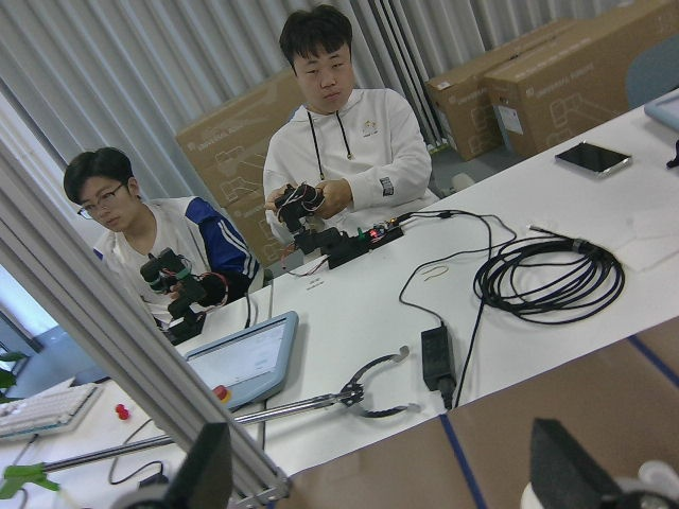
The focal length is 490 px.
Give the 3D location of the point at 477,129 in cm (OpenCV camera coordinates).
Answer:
(82.1, -75.3, 297.8)

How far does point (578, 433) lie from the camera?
0.507 m

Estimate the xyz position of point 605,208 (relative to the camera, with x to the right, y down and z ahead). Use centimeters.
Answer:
(48.2, -8.5, 90.2)

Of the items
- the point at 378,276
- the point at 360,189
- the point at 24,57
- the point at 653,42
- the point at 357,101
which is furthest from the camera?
the point at 24,57

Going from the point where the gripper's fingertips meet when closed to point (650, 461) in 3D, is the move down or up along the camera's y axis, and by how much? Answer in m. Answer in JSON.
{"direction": "down", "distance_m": 0.135}

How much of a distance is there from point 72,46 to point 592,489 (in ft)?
11.433

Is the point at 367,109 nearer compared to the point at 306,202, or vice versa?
the point at 306,202

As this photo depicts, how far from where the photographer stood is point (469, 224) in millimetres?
1068

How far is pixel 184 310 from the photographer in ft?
4.063

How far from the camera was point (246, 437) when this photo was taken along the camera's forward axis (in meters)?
0.573

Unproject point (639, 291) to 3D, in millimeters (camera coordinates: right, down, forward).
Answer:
(434, 53, 718)

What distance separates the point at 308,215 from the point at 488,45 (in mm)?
2523

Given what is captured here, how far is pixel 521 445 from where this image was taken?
52.4 centimetres

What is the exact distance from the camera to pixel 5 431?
120.9cm

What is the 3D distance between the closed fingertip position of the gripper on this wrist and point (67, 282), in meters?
0.385

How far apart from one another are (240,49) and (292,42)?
1895mm

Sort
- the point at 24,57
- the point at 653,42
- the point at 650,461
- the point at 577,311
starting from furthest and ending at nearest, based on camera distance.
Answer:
1. the point at 24,57
2. the point at 653,42
3. the point at 577,311
4. the point at 650,461

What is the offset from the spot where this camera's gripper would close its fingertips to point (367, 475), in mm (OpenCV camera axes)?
(19, 202, 419)

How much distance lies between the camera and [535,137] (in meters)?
2.564

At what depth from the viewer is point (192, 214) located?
1569 mm

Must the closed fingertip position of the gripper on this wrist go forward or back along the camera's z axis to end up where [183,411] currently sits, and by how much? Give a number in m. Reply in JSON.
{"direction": "forward", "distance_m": 0.365}

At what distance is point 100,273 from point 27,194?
0.091 meters

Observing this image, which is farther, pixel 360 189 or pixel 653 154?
pixel 360 189

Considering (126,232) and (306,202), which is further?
(126,232)

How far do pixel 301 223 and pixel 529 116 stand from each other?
1.785 metres

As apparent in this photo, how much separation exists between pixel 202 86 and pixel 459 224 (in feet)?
8.131

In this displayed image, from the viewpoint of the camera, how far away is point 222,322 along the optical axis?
1.206 meters
